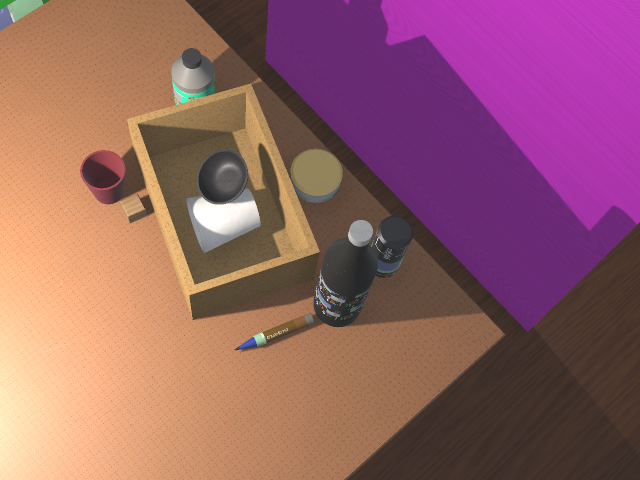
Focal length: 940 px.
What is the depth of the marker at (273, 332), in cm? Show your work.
Real size ≈ 12.6 cm
Edge pixels: (235, 349), (312, 317)
Apparent size = sqrt((312 - 235)^2 + (349 - 317)^2) = 83 px
Distance from the camera = focal length * real size / apparent size = 940 * 12.6 / 83 = 142.7 cm
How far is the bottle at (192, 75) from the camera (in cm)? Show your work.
Real size ≈ 8.2 cm
Edge pixels: (190, 48), (195, 98)
Apparent size = sqrt((195 - 190)^2 + (98 - 48)^2) = 50 px
Distance from the camera = focal length * real size / apparent size = 940 * 8.2 / 50 = 154.2 cm
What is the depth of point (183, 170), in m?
1.533
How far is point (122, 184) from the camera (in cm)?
146.0
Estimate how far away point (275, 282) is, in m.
1.427
